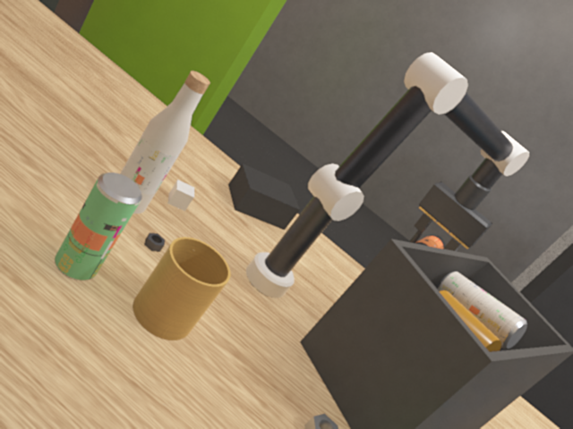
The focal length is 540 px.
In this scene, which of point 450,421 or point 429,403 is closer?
point 429,403

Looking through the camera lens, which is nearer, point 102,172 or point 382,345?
point 382,345

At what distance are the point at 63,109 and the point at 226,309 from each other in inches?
18.52

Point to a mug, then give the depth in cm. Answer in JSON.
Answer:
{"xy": [177, 291], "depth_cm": 62.0}

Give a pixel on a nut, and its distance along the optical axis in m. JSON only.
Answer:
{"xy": [154, 242], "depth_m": 0.770}

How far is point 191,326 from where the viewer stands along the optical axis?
26.13 inches

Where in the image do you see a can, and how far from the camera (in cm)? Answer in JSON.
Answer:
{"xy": [98, 226], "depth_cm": 60.3}

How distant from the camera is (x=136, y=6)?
6.691ft

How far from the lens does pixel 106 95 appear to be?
1079mm

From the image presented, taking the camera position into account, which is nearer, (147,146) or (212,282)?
(212,282)

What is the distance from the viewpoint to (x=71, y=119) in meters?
0.926

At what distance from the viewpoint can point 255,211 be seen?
1030 millimetres

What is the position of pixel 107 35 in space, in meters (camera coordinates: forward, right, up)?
(2.110, -0.702, 0.706)

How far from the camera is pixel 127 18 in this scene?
206.4 centimetres

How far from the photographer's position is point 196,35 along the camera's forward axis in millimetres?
1991

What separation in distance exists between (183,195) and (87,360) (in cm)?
37.8

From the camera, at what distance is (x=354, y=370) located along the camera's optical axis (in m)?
0.737

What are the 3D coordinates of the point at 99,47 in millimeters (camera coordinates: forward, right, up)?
(2136, -743, 664)

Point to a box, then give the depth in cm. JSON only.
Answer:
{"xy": [262, 197], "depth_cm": 101.3}

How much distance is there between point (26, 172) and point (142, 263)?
8.08 inches

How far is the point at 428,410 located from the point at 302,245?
11.71 inches
